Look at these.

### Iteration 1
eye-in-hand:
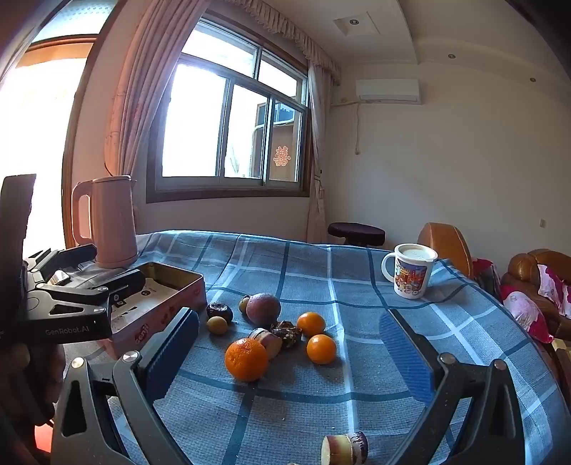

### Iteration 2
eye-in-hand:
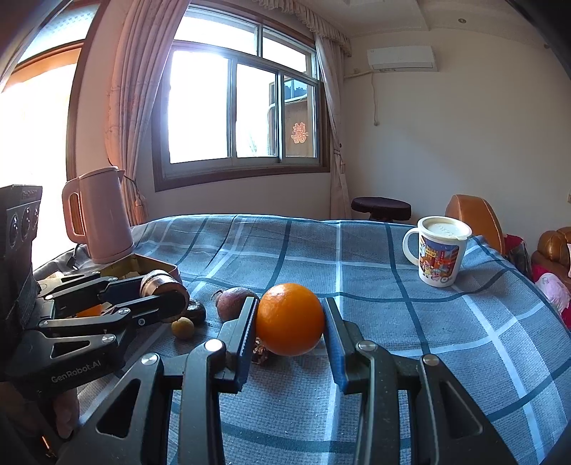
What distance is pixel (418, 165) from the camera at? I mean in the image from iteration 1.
2.007 meters
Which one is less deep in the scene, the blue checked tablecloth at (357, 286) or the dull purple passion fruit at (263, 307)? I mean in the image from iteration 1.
The dull purple passion fruit

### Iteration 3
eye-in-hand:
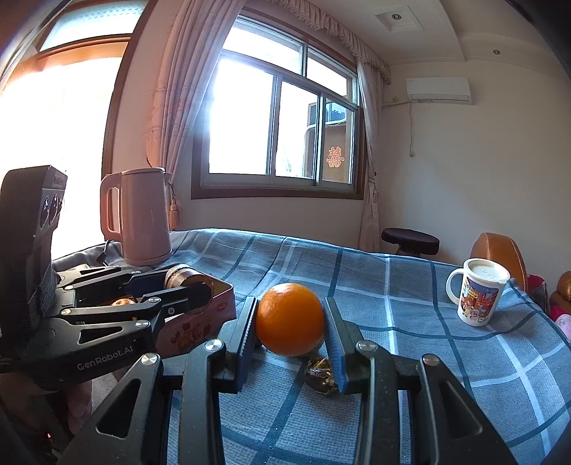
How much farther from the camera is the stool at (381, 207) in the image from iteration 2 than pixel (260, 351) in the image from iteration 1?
1.637 meters
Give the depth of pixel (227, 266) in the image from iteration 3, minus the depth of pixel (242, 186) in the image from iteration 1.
-1.303 meters

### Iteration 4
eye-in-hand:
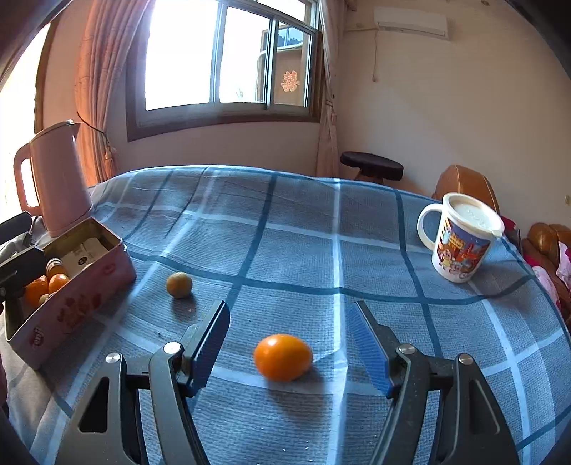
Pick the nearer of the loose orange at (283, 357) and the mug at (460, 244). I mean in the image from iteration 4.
The loose orange
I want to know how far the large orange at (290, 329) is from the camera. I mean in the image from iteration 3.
0.095 meters
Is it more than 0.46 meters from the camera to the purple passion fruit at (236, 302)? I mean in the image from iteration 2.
No
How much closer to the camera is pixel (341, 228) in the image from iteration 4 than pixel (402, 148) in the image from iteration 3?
1.823 meters
